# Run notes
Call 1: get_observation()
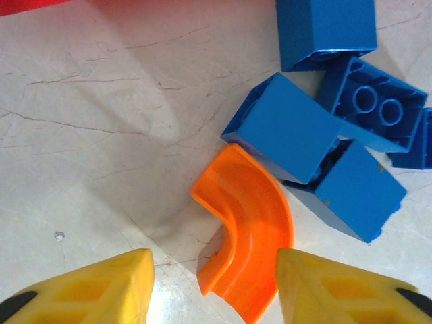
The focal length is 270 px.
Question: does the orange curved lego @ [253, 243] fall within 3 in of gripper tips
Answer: Yes.

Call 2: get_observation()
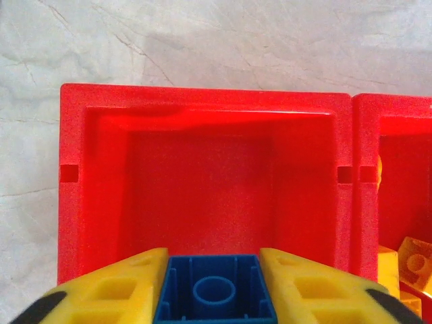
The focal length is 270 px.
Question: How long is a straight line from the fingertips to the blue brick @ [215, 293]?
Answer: 0.4 in.

